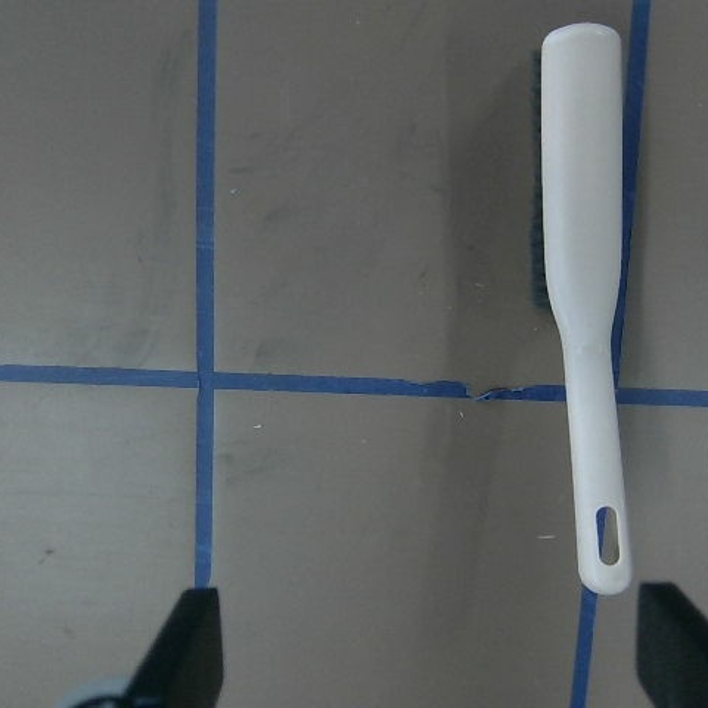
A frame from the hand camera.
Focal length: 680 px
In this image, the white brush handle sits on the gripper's right.
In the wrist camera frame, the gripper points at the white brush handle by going up.
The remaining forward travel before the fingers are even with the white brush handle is 18.2 cm.
